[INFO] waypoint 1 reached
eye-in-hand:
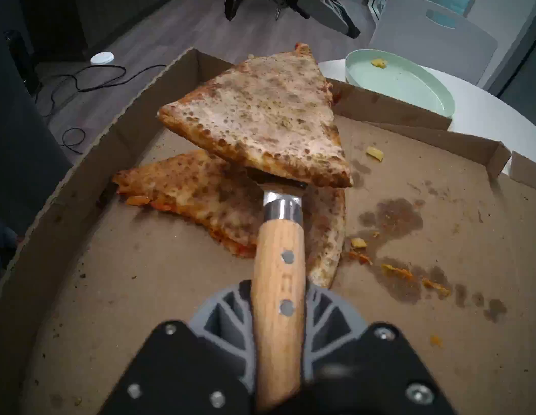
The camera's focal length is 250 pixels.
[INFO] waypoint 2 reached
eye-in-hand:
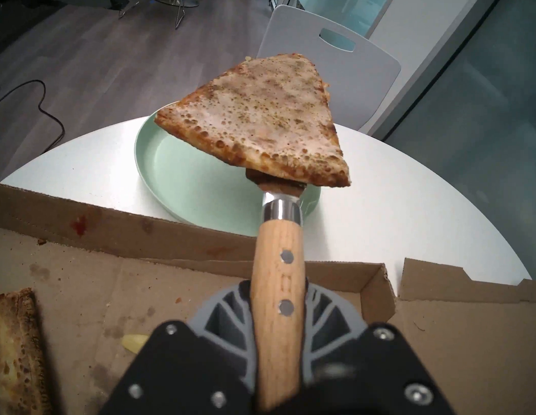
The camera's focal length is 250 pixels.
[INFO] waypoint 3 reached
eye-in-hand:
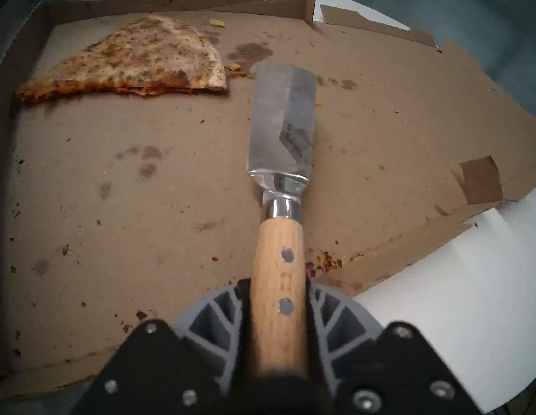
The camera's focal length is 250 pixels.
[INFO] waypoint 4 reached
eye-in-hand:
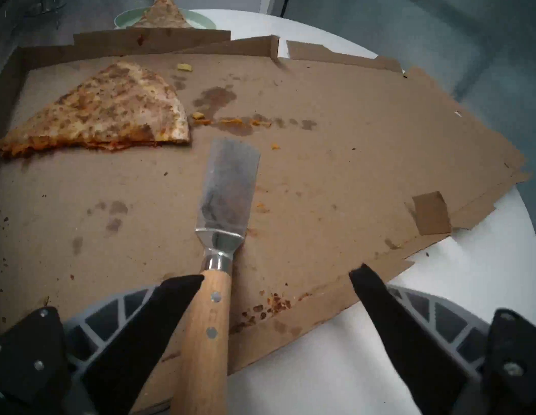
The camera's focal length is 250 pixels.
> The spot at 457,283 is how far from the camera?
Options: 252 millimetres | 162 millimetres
252 millimetres
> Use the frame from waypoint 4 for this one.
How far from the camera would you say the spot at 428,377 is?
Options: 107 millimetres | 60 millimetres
60 millimetres
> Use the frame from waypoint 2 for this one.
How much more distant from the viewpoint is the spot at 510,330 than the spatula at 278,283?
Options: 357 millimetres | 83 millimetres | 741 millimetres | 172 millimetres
172 millimetres
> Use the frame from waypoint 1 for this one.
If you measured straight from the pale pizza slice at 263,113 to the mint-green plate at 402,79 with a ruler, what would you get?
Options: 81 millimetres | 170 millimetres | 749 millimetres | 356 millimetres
356 millimetres
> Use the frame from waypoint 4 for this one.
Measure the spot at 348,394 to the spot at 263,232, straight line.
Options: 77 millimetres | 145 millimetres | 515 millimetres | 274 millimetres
145 millimetres
